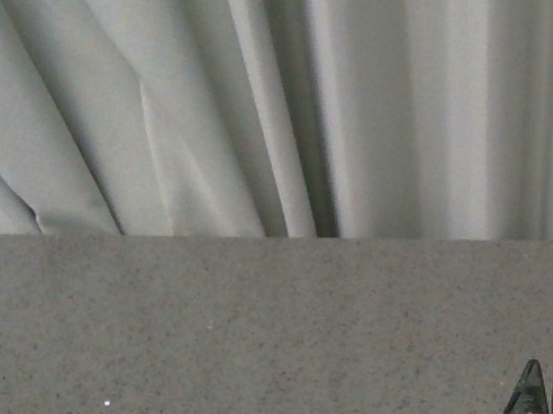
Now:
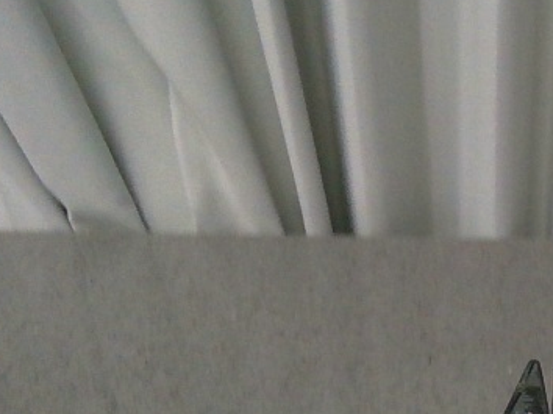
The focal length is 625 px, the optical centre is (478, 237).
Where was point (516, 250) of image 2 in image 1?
[508, 253]
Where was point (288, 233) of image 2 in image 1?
[269, 235]
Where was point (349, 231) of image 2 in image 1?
[333, 234]
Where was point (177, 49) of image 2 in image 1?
[146, 42]
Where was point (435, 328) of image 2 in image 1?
[423, 338]
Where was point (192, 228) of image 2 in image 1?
[168, 231]
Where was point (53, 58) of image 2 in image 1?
[15, 52]
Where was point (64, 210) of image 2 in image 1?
[32, 212]
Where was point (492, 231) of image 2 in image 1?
[484, 233]
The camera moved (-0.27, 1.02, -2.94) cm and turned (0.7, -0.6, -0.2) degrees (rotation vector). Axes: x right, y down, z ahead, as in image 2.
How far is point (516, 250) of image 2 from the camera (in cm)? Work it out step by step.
In image 1: (508, 253)
Lens distortion: small
Corrected for the turn = (508, 253) rotated by (-0.7, 0.6, 0.2) degrees = (515, 261)
Shift in y = 261 - 250 = 11 px
Pixels from centre = 261 - 237 = 24 px
Depth = (focal length * move down - pixels from centre * move ahead) / shift = (625 * 1.02 - 24 * (-2.94)) / 11 = (637.5 - (-70.56)) / 11 = 708.06 / 11 = 64.4 cm
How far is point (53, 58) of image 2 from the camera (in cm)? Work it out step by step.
In image 1: (15, 52)
Lens distortion: too large to triangulate
Depth ~ 57.1 cm
